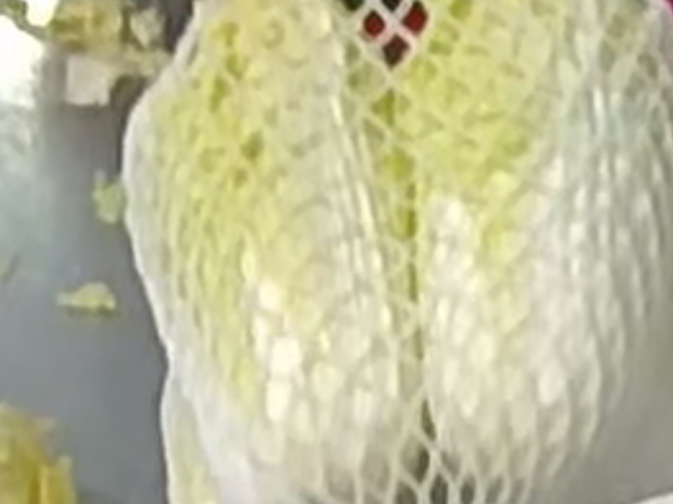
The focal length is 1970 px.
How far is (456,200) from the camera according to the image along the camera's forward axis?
611mm

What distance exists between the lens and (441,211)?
24.23 inches

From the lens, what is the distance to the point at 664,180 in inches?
24.26

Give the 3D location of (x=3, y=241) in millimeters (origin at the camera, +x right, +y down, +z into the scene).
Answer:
(-160, -5, 953)

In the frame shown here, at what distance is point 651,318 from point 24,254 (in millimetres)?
422

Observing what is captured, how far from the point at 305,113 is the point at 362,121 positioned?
0.019 m

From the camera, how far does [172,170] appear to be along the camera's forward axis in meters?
0.641

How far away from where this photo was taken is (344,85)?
25.04 inches

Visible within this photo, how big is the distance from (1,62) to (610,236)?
0.533 m

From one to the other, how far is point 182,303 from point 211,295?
14mm

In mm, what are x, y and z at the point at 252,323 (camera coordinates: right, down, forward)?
(-26, 22, 607)

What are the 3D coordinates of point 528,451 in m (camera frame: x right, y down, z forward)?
(0.057, 0.060, 0.586)

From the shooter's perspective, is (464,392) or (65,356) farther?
(65,356)

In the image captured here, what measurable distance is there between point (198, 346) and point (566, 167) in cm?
12.8

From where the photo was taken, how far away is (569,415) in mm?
585

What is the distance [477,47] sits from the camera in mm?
628

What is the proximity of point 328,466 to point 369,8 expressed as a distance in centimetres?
15.6

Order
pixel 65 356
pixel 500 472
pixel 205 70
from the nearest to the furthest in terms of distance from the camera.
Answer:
pixel 500 472
pixel 205 70
pixel 65 356

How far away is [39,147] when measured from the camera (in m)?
1.005

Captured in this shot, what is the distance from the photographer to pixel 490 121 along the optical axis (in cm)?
61.1

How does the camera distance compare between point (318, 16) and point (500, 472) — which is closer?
point (500, 472)

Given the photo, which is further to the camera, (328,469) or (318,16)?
(318,16)

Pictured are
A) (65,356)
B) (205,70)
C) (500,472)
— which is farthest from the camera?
(65,356)
